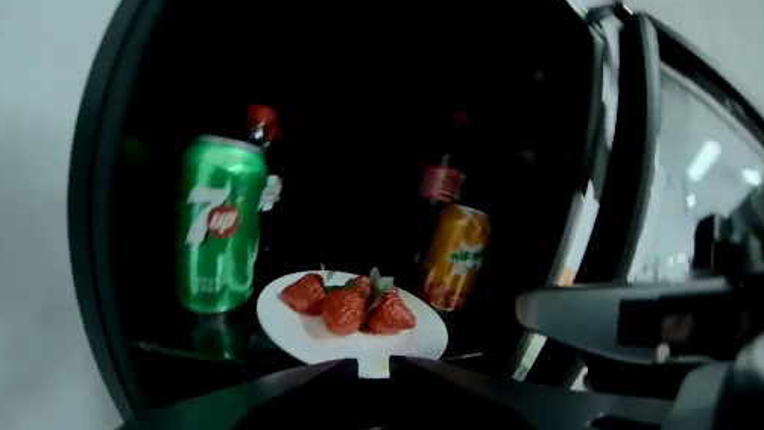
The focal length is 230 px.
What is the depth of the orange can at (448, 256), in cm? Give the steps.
True size ≈ 5.6 cm
Edges: (428, 249), (479, 268)
Apparent size = √((479 - 428)² + (268 - 249)²) = 54 px
Depth = focal length × true size / apparent size = 230 × 5.6 / 54 = 23.9 cm
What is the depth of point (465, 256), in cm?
21.6
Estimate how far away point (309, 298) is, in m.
0.161
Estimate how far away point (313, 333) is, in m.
0.144
